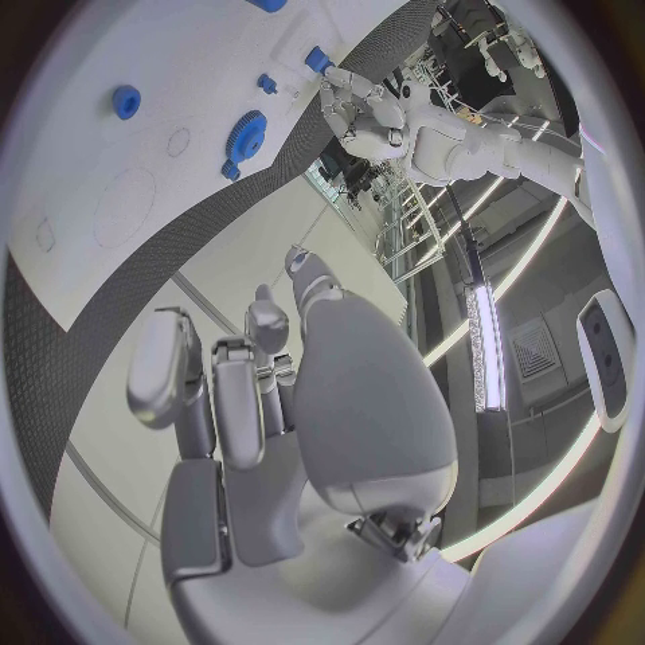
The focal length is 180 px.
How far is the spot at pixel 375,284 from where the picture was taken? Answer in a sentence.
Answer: It's roughly 45.1 inches from the lens.
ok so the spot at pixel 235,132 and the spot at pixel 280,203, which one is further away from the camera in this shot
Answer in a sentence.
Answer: I'd go with the spot at pixel 280,203.
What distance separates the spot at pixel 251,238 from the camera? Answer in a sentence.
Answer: The spot at pixel 251,238 sits about 30.5 inches away.
